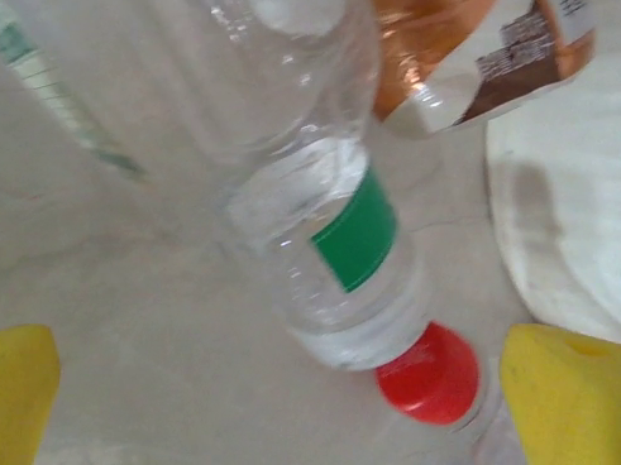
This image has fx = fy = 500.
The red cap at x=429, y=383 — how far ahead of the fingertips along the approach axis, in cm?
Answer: roughly 3.5 centimetres
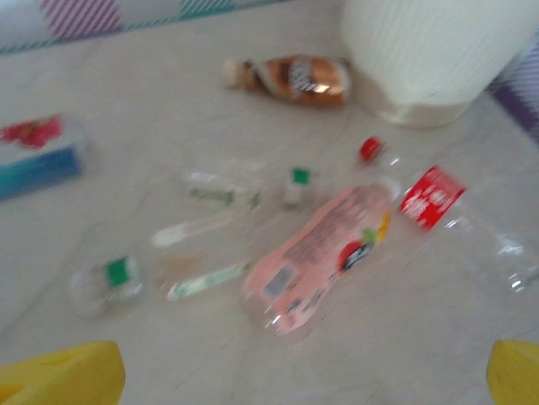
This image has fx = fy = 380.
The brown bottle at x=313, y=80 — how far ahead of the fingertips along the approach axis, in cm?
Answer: roughly 42.8 centimetres
